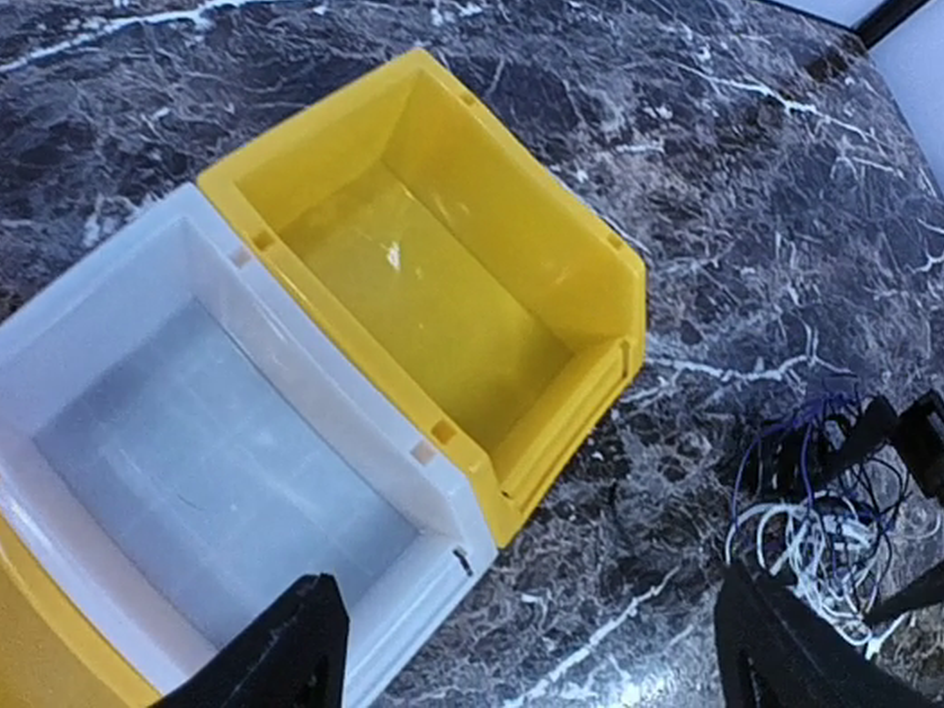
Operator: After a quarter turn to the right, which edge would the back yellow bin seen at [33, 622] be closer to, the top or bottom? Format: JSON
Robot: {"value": "top"}
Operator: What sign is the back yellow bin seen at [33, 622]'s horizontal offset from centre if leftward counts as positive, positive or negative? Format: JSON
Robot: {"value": "positive"}
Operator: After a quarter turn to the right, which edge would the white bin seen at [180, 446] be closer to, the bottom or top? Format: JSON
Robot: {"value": "top"}
